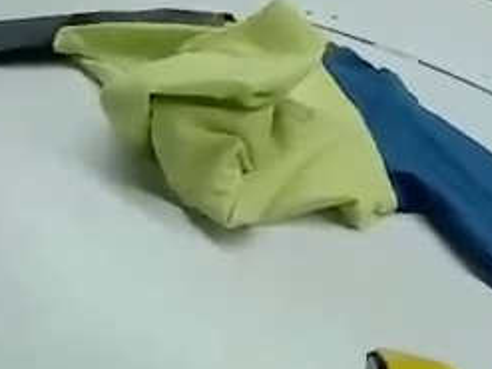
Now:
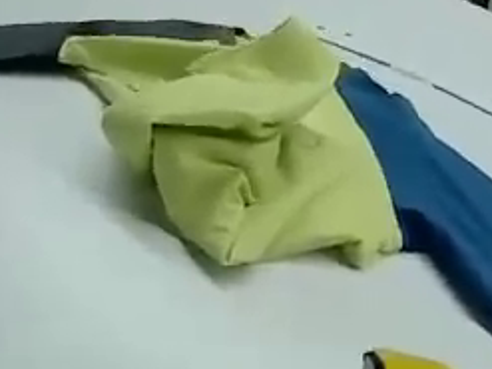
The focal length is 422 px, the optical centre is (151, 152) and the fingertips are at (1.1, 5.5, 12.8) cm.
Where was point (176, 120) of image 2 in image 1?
[172, 90]
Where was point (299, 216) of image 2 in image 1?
[294, 180]
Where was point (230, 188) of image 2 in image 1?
[227, 155]
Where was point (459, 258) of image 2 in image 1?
[454, 216]
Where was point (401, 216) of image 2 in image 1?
[394, 179]
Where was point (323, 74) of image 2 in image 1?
[311, 49]
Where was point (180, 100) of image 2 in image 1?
[174, 74]
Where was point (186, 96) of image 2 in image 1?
[180, 71]
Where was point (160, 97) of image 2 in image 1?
[155, 73]
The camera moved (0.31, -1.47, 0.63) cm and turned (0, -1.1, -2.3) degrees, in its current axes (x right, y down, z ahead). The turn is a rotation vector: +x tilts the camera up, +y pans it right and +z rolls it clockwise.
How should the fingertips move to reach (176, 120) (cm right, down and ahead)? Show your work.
In image 1: (172, 90)
Lens distortion: small
With the camera's turn undone = (172, 90) rotated by (0, 1.1, 2.3) degrees = (183, 91)
Shift in y = 91 - 120 = -29 px
Pixels from centre = 91 - 152 = -61 px
Depth = (focal length * move down - pixels from centre * move ahead) / shift = (422 * (-1.47) - (-61) * 0.63) / (-29) = (-620.34 - (-38.43)) / (-29) = -581.91 / (-29) = 20.1 cm
Right of the camera = (x - centre x) * depth / focal length = (176 - 151) * 20.1 / 422 = 1.2 cm
Down from the camera = (y - centre y) * depth / focal length = (120 - 152) * 20.1 / 422 = -1.5 cm
From the fingertips = (right, down, depth) - fingertips = (1.2, -1.5, 20.1) - (1.1, 5.5, 12.8) = (0.1, -7.0, 7.3) cm
Between the fingers? no
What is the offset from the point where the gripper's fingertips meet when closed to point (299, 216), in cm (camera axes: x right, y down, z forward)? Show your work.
In image 1: (294, 180)
Lens distortion: small
With the camera's turn undone = (294, 180) rotated by (0, 1.1, 2.3) degrees = (302, 186)
Shift in y = 186 - 216 = -30 px
Pixels from centre = 186 - 152 = 34 px
Depth = (focal length * move down - pixels from centre * move ahead) / shift = (422 * (-1.47) - 34 * 0.63) / (-30) = (-620.34 - 21.42) / (-30) = -641.76 / (-30) = 21.4 cm
Right of the camera: about 7.9 cm
Down from the camera: about 3.4 cm
From the fingertips = (right, down, depth) - fingertips = (7.9, 3.4, 21.4) - (1.1, 5.5, 12.8) = (6.8, -2.1, 8.6) cm
Between the fingers? no
